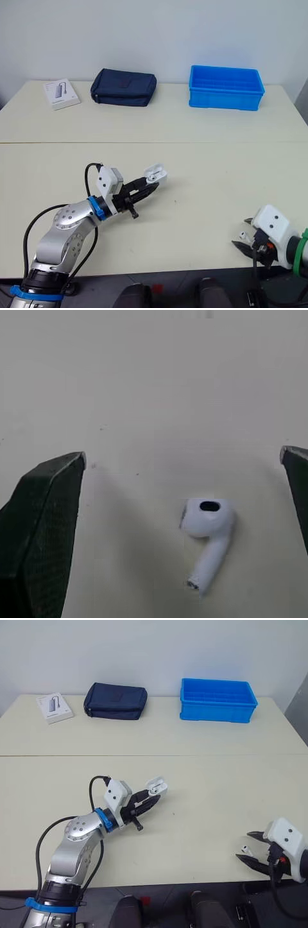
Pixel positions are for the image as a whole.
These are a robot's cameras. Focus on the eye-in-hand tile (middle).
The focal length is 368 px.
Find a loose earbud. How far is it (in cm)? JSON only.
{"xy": [208, 530], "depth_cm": 11.8}
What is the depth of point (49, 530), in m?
0.070
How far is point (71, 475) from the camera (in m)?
0.091
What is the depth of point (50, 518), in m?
0.071
